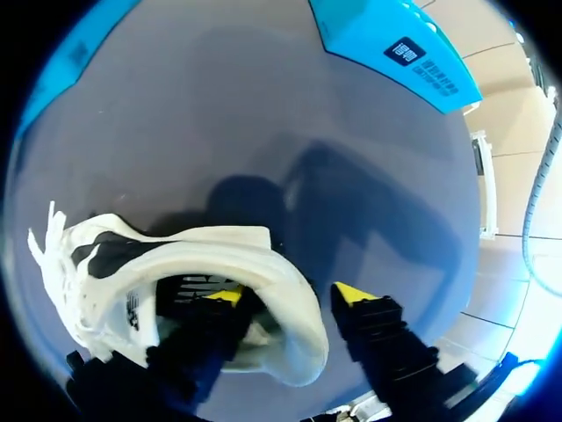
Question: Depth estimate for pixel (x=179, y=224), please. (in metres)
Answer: 0.143 metres.

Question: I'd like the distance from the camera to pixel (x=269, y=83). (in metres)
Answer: 0.164 metres.

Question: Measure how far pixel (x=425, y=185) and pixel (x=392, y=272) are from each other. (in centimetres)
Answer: 15.9 centimetres.

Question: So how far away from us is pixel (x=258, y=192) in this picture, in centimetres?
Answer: 16.6 centimetres.

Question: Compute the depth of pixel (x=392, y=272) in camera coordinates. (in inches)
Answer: 9.0 inches.

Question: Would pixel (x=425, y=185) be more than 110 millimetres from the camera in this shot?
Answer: Yes.

